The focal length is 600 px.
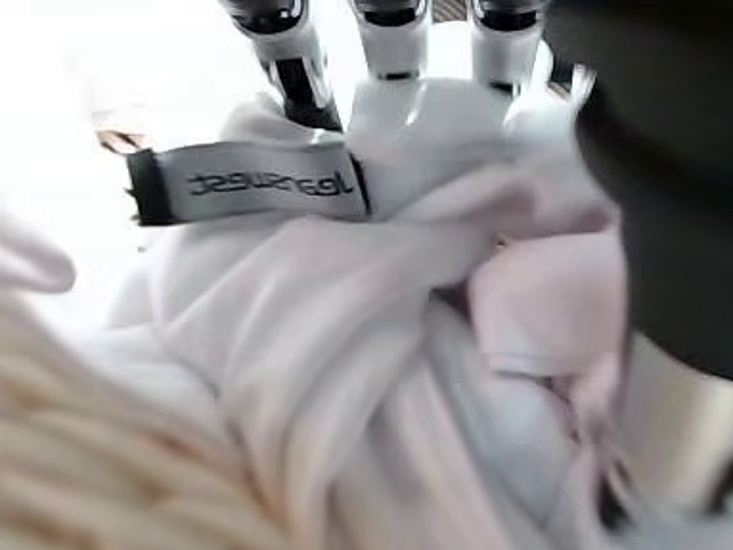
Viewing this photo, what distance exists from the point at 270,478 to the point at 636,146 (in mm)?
101

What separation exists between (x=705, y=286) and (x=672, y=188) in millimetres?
14

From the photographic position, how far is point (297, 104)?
0.554ft

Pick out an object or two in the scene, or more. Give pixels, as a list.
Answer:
- white cloth [360,351]

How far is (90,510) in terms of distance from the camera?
8.0 centimetres

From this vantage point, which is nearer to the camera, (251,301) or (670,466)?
(670,466)

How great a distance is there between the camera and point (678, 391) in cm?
7.9

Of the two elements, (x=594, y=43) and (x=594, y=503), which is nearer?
(x=594, y=43)

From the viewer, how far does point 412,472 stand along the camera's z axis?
12.8cm

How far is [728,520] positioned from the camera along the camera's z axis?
103mm

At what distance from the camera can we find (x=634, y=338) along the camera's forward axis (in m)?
0.084

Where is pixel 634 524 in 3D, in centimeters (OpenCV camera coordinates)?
(5.4, 5.0, 11.3)

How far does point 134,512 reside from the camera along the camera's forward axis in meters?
0.084

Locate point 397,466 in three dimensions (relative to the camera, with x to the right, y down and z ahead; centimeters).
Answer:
(0.7, 4.2, 12.9)

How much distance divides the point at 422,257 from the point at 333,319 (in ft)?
0.091

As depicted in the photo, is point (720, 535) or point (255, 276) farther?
point (255, 276)

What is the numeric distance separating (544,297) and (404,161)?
0.054 metres

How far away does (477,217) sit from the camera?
0.524ft
